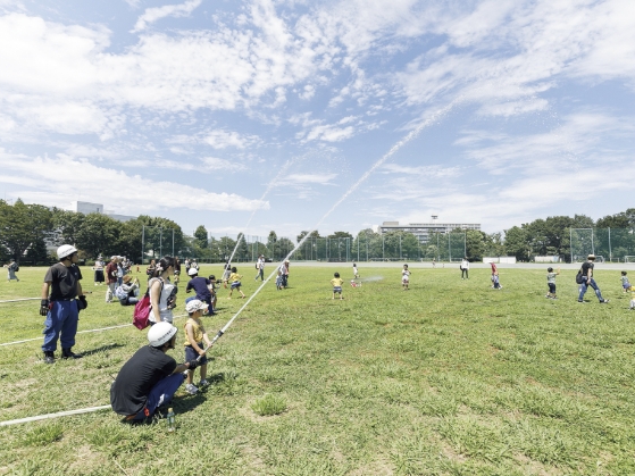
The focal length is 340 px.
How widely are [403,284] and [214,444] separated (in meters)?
20.7

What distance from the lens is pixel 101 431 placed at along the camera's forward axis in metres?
5.20

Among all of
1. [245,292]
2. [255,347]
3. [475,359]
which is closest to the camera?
[475,359]

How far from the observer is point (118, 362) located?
338 inches

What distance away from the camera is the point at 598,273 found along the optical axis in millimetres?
36192

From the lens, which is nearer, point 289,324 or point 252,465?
point 252,465

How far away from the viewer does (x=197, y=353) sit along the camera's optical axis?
22.6 ft

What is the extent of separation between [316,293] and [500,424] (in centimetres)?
1790

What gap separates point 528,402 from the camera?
5731mm

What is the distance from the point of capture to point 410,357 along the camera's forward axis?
853 centimetres

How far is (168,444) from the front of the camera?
4867 millimetres

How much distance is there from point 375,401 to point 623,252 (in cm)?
7348

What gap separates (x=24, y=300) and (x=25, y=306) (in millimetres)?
3000

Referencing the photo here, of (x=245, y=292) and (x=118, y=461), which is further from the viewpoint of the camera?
(x=245, y=292)

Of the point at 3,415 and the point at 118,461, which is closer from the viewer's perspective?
the point at 118,461

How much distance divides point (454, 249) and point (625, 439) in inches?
3037

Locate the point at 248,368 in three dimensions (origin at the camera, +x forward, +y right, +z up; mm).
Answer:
(7979, -1597, -3049)

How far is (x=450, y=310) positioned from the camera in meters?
14.9

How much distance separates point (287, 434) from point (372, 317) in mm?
9073

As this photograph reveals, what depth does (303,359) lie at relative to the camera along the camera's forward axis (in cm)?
855

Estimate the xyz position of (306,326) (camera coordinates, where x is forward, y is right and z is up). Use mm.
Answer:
(12393, -394, -3239)

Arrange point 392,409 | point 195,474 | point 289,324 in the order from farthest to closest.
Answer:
point 289,324
point 392,409
point 195,474

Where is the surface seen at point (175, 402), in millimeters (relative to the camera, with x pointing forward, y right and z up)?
(6264, -2558, -2991)
